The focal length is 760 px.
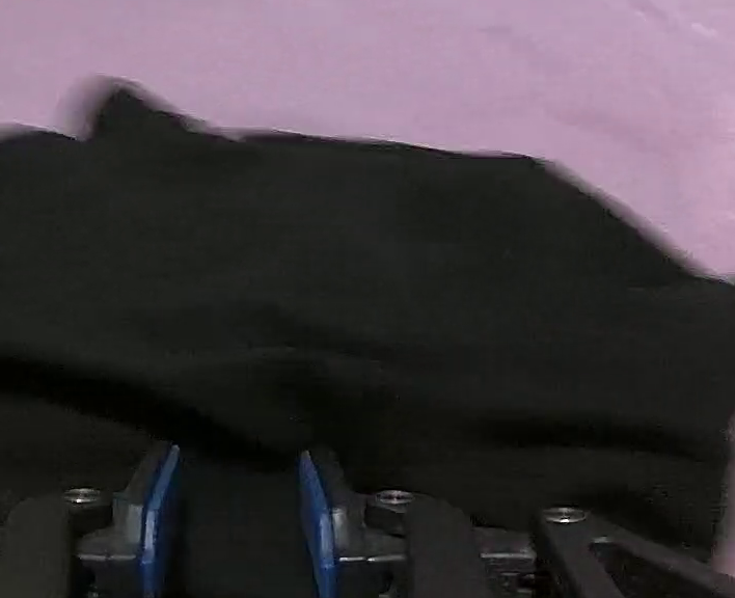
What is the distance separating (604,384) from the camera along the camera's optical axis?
16.4 centimetres

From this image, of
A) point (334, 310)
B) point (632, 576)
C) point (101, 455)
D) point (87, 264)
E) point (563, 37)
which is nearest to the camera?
point (632, 576)

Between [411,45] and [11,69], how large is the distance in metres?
0.191

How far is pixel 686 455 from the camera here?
15.4 cm

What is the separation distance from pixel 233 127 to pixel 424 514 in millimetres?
214

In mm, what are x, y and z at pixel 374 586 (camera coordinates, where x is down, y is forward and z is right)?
(36, 93, 2)

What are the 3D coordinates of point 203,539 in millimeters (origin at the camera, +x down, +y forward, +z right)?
(44, 137, -29)

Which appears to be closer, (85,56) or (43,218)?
(43,218)

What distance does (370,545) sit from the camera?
9.5 cm

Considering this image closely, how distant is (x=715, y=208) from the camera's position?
0.763 ft

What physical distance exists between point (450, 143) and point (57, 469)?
173mm

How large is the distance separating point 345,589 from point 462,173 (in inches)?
5.75

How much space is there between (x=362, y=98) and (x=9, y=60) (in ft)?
0.617

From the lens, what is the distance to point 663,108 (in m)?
0.275

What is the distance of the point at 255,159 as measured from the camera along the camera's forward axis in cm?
23.9

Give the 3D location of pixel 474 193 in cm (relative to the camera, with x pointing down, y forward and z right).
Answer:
(-2.8, 21.1, 3.0)

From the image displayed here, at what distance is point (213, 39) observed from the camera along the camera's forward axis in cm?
34.1

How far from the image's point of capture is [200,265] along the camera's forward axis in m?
0.202

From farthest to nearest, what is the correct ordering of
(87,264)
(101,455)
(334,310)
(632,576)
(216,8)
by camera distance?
1. (216,8)
2. (87,264)
3. (334,310)
4. (101,455)
5. (632,576)

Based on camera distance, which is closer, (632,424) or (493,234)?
(632,424)

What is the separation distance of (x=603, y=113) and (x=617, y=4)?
0.105 metres

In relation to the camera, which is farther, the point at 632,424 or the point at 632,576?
the point at 632,424

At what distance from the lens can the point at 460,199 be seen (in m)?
0.211
